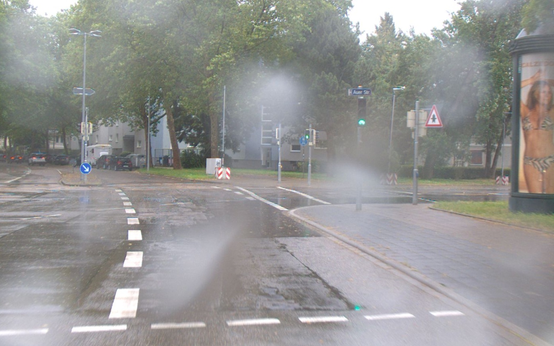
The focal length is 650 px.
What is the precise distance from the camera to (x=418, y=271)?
353 inches

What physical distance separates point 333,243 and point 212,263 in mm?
2892

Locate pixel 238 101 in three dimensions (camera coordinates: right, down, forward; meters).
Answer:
(-2.65, -4.67, 44.04)

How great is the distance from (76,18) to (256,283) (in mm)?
40065

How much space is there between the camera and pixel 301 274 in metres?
8.58

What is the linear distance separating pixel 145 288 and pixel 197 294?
76 cm

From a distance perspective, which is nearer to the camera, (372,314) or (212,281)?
(372,314)

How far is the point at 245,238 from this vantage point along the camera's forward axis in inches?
476

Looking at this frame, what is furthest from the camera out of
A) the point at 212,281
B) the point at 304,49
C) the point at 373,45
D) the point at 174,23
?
the point at 373,45

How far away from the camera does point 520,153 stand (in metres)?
17.0

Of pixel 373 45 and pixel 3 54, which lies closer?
pixel 3 54

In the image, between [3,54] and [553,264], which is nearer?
[553,264]

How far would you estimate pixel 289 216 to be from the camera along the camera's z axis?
17272 millimetres

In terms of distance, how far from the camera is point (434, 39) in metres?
61.4

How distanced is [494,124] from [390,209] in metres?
37.1

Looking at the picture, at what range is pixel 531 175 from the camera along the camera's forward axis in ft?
55.0

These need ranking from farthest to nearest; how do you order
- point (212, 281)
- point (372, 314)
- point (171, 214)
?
point (171, 214) > point (212, 281) > point (372, 314)

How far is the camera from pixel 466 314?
6597 millimetres

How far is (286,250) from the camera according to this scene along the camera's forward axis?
10.8m

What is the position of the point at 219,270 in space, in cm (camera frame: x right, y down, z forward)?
(-78, 126, 878)

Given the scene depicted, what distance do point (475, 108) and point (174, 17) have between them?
28.2 metres

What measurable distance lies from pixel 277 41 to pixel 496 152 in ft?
105

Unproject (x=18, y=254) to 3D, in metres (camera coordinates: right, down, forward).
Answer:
(-4.02, 1.22, 9.93)
